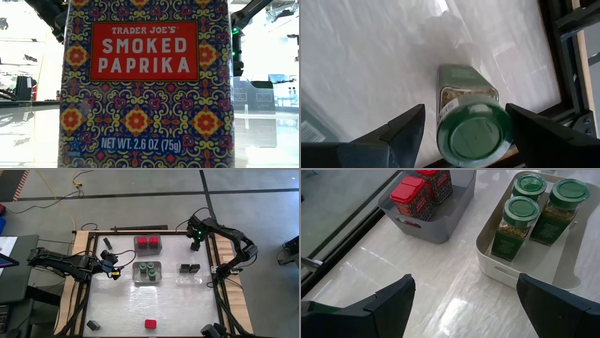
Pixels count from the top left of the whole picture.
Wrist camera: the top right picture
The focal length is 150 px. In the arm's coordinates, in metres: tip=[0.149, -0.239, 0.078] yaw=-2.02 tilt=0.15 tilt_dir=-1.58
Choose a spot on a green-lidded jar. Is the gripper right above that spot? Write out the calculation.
Green-lidded jar: at (471, 126)
Spot straight below the gripper: (466, 110)
Offset right in the picture: about -0.004 m
Offset up in the picture: about 0.007 m, after correcting for the viewing angle (in raw pixels, the point is below the landing spot)
Picture right, in the arm's axes = (cos(yaw), sin(yaw)) = (cos(-2.02), sin(-2.02)) = (-0.434, -0.901)
Picture up, in the arm's axes = (-sin(yaw), cos(yaw)) = (0.901, -0.434)
Move = offset right * picture right + offset up * picture up = -0.004 * (-0.434, -0.901) + 0.007 * (0.901, -0.434) = (0.008, 0.001) m
Goal = tip + move = (0.149, -0.239) + (0.008, 0.001) = (0.157, -0.238) m
Distance to move = sqrt(0.008^2 + 0.001^2) = 0.008 m
Lined up (within 0.02 m)? 0.008 < 0.02, so yes
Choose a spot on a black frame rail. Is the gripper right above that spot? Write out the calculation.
Black frame rail: at (567, 18)
Spot straight below the gripper: (466, 110)
Offset right in the picture: about 0.116 m
Offset up in the picture: about 0.069 m
Picture right, in the arm's axes = (cos(yaw), sin(yaw)) = (cos(-2.02), sin(-2.02)) = (-0.434, -0.901)
Picture up, in the arm's axes = (-sin(yaw), cos(yaw)) = (0.901, -0.434)
Move = offset right * picture right + offset up * picture up = 0.116 * (-0.434, -0.901) + 0.069 * (0.901, -0.434) = (0.012, -0.134) m
Goal = tip + move = (0.149, -0.239) + (0.012, -0.134) = (0.161, -0.373) m
Distance to move = sqrt(0.012^2 + (-0.134)^2) = 0.135 m
Lined up (within 0.02 m)? 0.135 >= 0.02, so no
